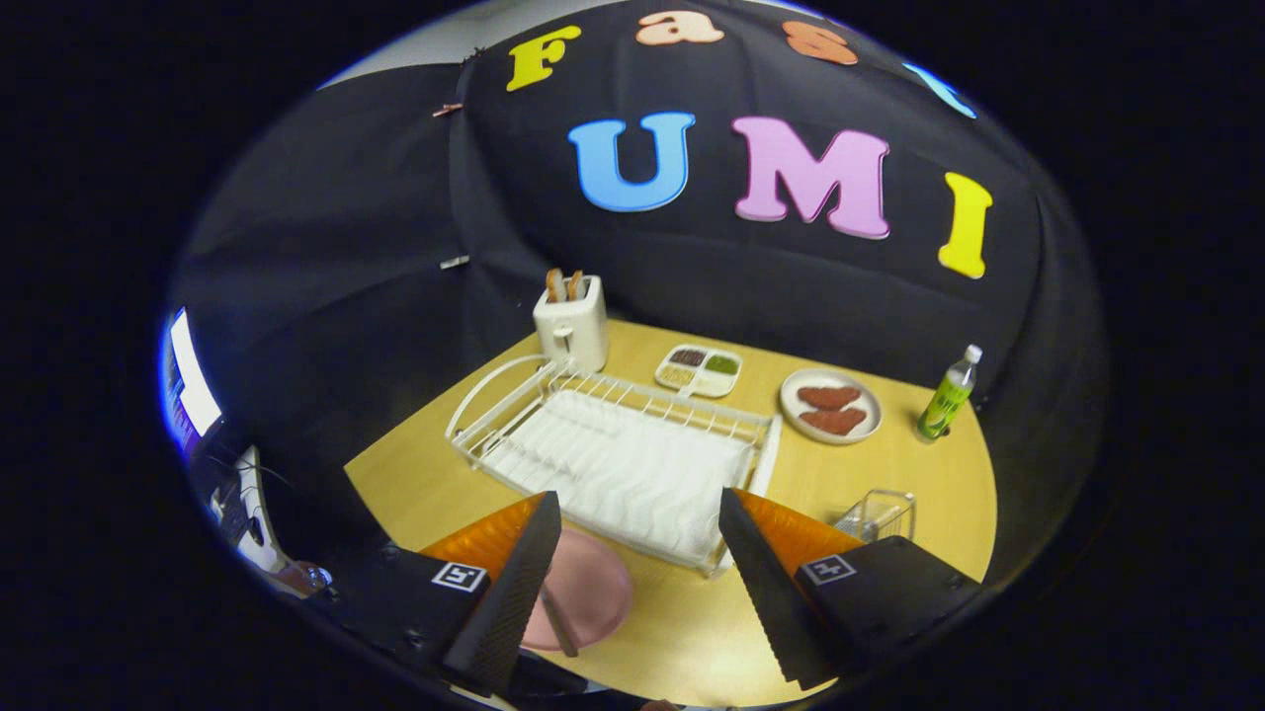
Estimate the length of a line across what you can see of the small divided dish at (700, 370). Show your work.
Real span: about 15.5 cm
Edge pixels: (661, 363), (737, 379)
Span in the image = sqrt((737 - 661)^2 + (379 - 363)^2) = 78 px
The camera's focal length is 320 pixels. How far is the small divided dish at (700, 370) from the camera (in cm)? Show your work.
Distance = focal length * real span / span in the image = 320 * 15.5 / 78 = 63.6 cm
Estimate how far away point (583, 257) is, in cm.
81.3
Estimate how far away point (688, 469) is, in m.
0.421
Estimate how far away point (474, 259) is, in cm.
87.2
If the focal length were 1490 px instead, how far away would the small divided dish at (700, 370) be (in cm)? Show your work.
Distance = focal length * real span / span in the image = 1490 * 15.5 / 78 = 296.1 cm
